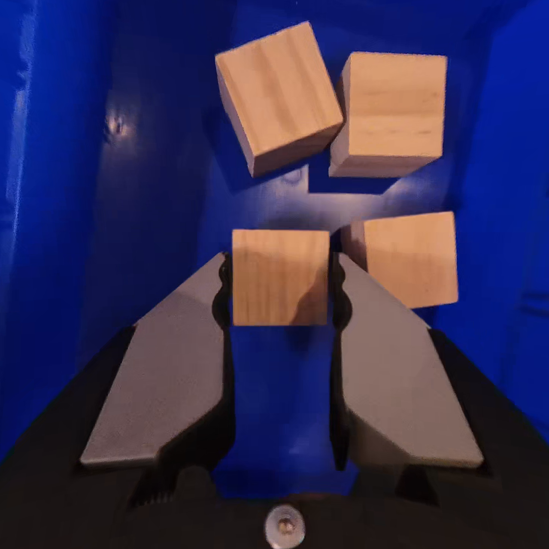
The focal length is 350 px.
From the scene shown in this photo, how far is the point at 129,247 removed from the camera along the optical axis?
174mm

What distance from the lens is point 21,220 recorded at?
0.420 feet

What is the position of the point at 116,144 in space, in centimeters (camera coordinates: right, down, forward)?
(-7.5, -6.2, 17.2)

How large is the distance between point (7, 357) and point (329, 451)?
0.516ft

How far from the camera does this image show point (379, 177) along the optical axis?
0.592 ft

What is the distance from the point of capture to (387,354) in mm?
83

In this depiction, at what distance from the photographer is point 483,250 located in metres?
0.16

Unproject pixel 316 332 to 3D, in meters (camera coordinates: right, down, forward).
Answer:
(0.024, 0.032, 0.183)

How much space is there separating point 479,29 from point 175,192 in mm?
173

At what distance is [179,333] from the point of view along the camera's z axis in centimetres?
9.1

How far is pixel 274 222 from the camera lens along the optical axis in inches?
7.02

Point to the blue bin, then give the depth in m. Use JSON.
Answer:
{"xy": [5, 144], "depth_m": 0.118}

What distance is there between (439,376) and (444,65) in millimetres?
126

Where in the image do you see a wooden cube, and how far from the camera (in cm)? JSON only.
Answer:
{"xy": [280, 276], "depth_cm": 14.0}

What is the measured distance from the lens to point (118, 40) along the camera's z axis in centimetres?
16.9

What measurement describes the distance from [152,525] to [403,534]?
0.117 ft
